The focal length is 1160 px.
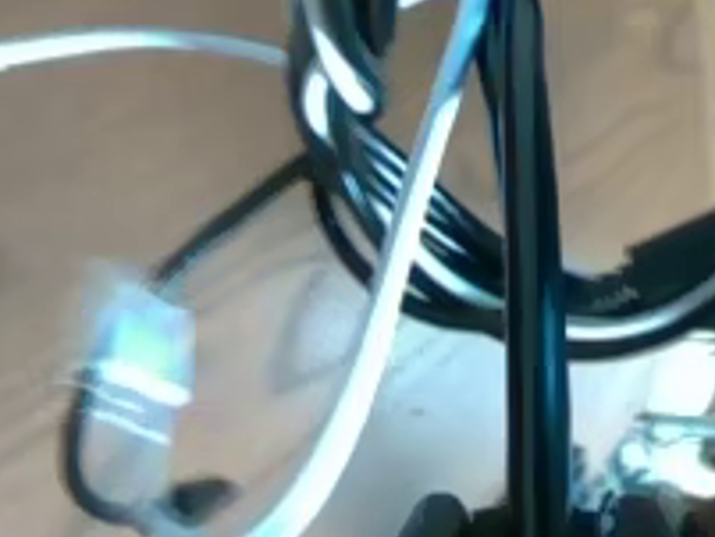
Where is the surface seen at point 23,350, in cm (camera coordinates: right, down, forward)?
(-10.4, 2.5, 39.5)

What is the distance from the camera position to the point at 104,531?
1.414ft

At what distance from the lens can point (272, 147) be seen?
48.7 centimetres

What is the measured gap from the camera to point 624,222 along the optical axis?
81.7cm

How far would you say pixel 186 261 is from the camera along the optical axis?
438 millimetres

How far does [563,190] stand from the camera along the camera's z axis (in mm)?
726

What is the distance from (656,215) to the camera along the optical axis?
865 mm

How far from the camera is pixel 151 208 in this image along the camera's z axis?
436mm

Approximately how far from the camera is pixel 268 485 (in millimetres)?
503

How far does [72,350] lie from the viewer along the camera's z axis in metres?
0.41

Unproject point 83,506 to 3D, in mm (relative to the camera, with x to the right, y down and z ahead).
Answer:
(-87, 77, 407)
